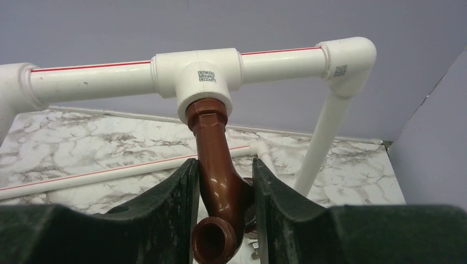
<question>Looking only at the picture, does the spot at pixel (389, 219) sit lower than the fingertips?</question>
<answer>yep</answer>
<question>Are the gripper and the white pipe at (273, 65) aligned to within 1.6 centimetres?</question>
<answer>nope</answer>
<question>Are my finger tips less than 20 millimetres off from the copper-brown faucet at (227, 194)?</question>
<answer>nope</answer>
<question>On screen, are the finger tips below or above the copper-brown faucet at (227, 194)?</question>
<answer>above</answer>
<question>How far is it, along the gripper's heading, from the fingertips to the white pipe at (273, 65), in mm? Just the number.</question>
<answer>78</answer>
